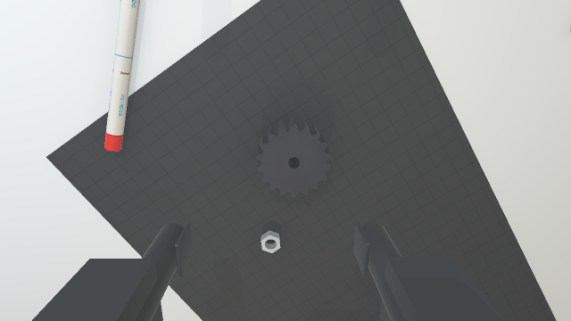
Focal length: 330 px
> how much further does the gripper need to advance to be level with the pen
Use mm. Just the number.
57
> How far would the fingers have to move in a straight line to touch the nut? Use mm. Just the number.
81
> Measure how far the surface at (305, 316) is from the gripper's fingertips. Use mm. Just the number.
135
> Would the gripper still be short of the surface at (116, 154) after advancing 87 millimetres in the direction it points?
No
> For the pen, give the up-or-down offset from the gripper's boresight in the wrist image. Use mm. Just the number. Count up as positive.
73
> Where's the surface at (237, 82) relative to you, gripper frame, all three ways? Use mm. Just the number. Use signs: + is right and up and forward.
(-22, 67, 68)
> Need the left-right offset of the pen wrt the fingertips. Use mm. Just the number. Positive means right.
-87
